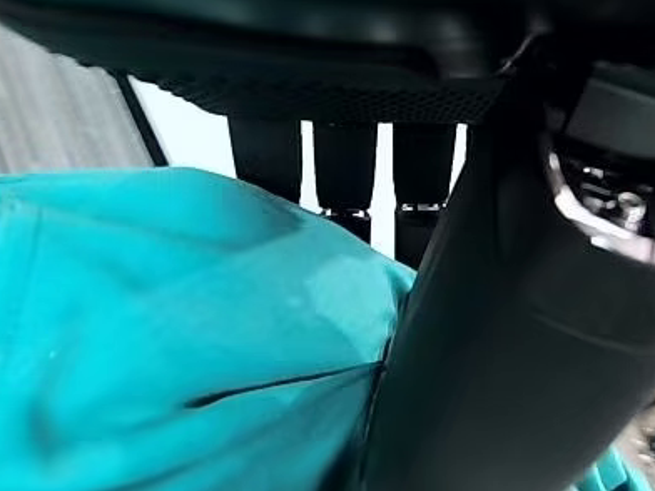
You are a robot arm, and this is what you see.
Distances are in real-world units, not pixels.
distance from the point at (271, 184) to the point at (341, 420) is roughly 6.5cm
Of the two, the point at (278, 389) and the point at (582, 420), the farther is the point at (278, 389).
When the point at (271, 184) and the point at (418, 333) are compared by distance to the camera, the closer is the point at (418, 333).
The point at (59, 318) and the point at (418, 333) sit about 6.5cm from each other.
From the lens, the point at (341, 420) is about 9.4cm away.
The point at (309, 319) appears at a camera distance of 10.0cm.
